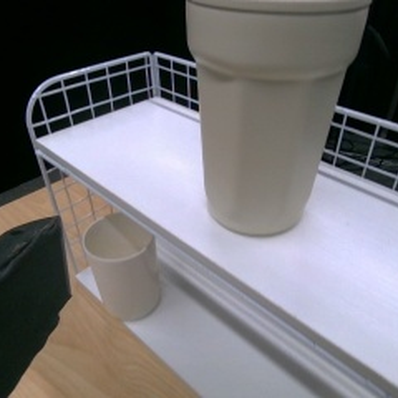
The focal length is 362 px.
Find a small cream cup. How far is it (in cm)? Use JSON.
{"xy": [122, 264], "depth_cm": 33.5}
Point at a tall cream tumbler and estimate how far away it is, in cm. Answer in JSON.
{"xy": [271, 116], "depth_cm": 18.3}
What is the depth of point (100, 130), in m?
0.366
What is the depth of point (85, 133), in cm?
35.9
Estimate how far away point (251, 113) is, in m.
0.184
